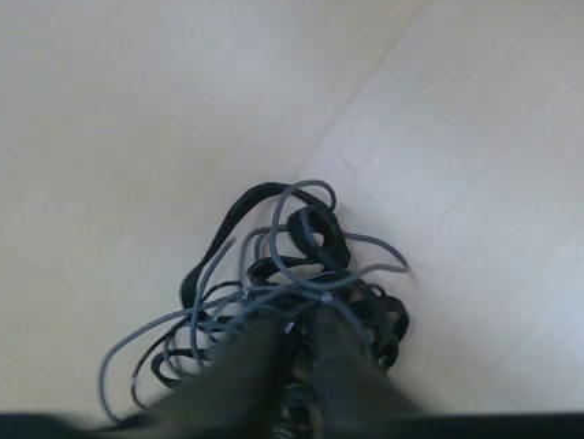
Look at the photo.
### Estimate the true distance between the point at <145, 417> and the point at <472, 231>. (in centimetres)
It comes to 13.6 centimetres.

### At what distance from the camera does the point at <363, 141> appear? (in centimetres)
Estimated at 19.6 centimetres.

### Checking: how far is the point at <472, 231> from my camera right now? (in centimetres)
18.1 centimetres.

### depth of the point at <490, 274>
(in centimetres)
The depth is 17.7 centimetres.

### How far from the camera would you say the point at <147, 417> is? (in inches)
That's 2.9 inches.

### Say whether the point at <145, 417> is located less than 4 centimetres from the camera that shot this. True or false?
False.

